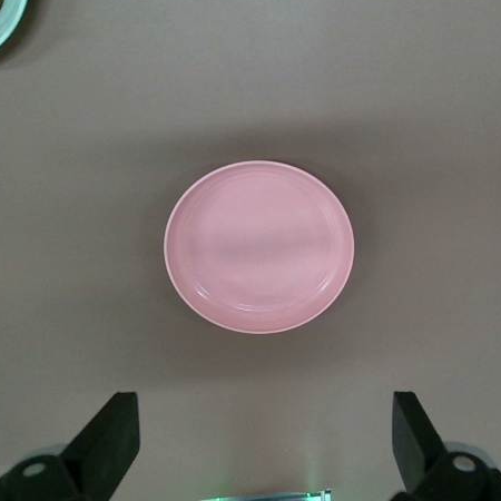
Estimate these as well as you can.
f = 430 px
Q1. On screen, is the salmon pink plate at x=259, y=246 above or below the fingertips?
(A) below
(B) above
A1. (B)

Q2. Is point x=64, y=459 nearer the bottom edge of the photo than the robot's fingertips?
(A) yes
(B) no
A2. (A)

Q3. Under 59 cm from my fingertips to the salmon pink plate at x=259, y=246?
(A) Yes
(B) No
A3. (A)

